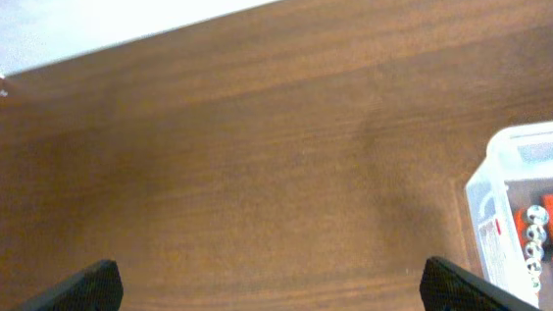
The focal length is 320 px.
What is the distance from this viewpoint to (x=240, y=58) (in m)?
0.446

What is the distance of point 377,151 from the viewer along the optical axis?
34.9cm

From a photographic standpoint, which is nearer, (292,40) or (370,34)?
(370,34)

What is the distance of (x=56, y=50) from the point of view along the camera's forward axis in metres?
0.527

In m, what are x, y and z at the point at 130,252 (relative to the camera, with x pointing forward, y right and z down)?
(0.377, -0.175, 0.117)

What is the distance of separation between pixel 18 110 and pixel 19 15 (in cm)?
15.5

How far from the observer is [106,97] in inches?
19.02

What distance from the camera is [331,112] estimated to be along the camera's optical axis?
0.381 metres

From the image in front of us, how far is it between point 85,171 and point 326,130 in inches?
13.20

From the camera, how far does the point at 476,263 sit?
0.947 feet

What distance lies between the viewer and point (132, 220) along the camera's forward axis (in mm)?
393

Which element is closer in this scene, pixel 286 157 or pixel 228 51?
pixel 286 157

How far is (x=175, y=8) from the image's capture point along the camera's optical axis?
18.59 inches

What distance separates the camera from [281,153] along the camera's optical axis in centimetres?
37.7

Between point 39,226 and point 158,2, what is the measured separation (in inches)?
13.91

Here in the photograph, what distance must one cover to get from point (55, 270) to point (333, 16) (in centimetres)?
49.0

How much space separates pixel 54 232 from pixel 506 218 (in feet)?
1.632

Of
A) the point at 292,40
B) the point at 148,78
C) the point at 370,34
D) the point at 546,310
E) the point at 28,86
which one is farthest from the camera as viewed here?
the point at 28,86

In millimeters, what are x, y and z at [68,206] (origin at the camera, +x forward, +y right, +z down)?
(426, -283, 69)

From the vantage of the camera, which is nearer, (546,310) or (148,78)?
(546,310)

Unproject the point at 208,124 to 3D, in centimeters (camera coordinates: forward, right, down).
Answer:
(41.9, -8.9, -4.1)

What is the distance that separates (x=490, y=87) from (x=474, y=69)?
2.9 centimetres

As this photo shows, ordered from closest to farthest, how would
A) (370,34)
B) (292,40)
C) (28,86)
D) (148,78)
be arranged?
(370,34)
(292,40)
(148,78)
(28,86)
